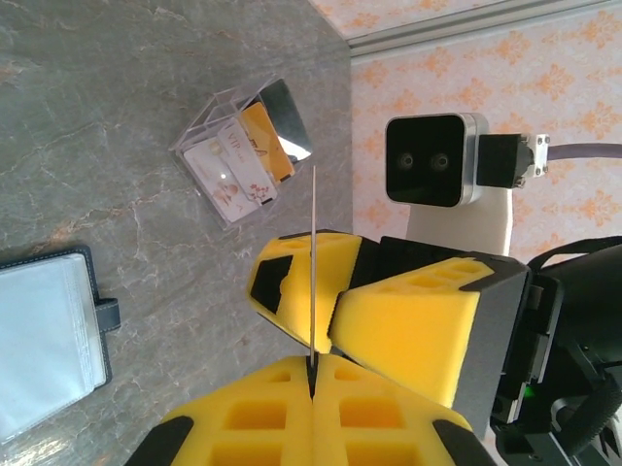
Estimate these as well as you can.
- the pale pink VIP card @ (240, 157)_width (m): 0.028
